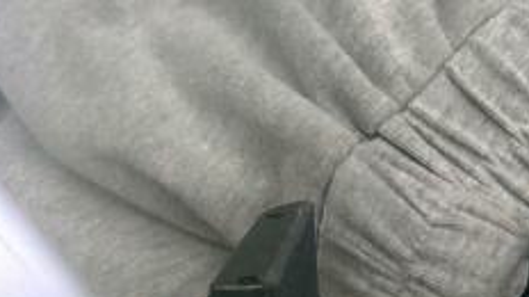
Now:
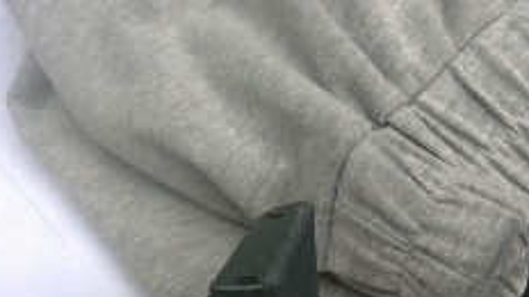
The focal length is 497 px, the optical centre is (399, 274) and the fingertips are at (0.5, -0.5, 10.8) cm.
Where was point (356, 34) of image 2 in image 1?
[340, 34]
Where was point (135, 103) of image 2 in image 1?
[97, 118]
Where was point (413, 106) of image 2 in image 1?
[405, 113]
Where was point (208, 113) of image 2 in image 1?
[179, 126]
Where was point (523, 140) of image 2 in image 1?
[527, 149]
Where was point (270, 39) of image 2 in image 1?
[245, 42]
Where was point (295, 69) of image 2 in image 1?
[273, 75]
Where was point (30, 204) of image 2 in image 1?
out of view
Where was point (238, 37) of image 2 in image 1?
[209, 40]
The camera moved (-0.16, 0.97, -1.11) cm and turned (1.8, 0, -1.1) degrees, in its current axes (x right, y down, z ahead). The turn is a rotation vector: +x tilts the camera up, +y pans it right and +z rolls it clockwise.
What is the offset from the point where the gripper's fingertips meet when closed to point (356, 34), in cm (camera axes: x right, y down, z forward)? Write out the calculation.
Same point in image 1: (340, 34)
Lens distortion: small
Without the rotation = (340, 34) rotated by (-1.8, 0, 1.1) degrees = (345, 52)
Disparity in y = 52 - 34 = 18 px
Pixels from centre = 52 - 274 = -222 px
Depth = (focal length * move down - pixels from centre * move ahead) / disparity = (497 * 0.97 - (-222) * (-1.11)) / 18 = (482.09 - 246.42) / 18 = 235.67 / 18 = 13.1 cm
Right of the camera = (x - centre x) * depth / focal length = (356 - 399) * 13.1 / 497 = -1.1 cm
Down from the camera = (y - centre y) * depth / focal length = (34 - 274) * 13.1 / 497 = -6.3 cm
From the fingertips = (right, down, depth) - fingertips = (-1.1, -6.3, 13.1) - (0.5, -0.5, 10.8) = (-1.6, -5.8, 2.3) cm
Between the fingers? no
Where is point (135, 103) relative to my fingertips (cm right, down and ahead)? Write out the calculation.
Same point in image 1: (97, 118)
Lens distortion: small
Without the rotation = (97, 118) rotated by (-1.8, 0, 1.1) degrees = (103, 129)
Disparity in x = 103 - 135 = -32 px
Pixels from centre = 103 - 399 = -296 px
Depth = (focal length * move right - pixels from centre * move ahead) / disparity = (497 * (-0.16) - (-296) * (-1.11)) / (-32) = (-79.52 - 328.56) / (-32) = -408.08 / (-32) = 12.8 cm
Right of the camera = (x - centre x) * depth / focal length = (135 - 399) * 12.8 / 497 = -6.8 cm
Down from the camera = (y - centre y) * depth / focal length = (103 - 274) * 12.8 / 497 = -4.4 cm
From the fingertips = (right, down, depth) - fingertips = (-6.8, -4.4, 12.8) - (0.5, -0.5, 10.8) = (-7.3, -3.9, 2.0) cm
Between the fingers? no
